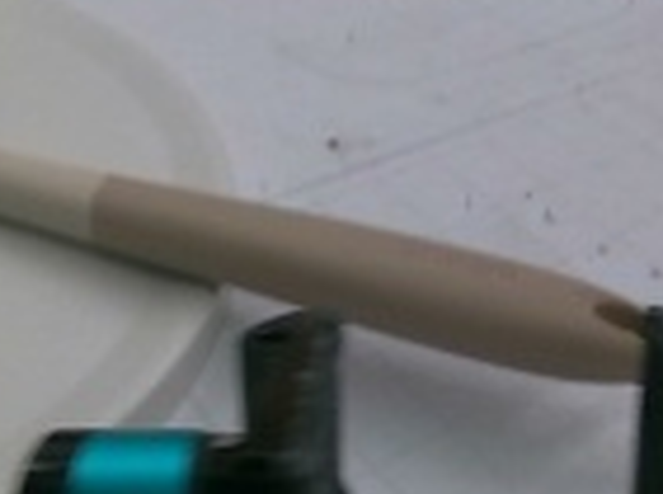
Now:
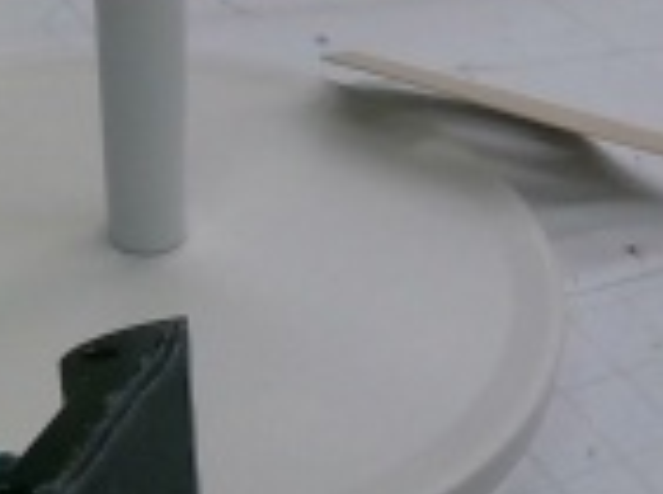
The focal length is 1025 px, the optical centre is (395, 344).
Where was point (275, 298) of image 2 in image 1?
out of view
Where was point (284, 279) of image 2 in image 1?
out of view
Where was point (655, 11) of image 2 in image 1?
out of view
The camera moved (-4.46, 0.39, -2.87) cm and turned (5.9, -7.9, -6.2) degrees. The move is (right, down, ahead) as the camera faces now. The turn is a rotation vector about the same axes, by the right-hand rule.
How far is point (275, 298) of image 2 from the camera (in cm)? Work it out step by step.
Same point in image 1: out of view, so can't triangulate
Estimated depth ≈ 24.6 cm
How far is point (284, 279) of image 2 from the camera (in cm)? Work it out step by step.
Same point in image 1: out of view, so can't triangulate
Estimated depth ≈ 25.2 cm
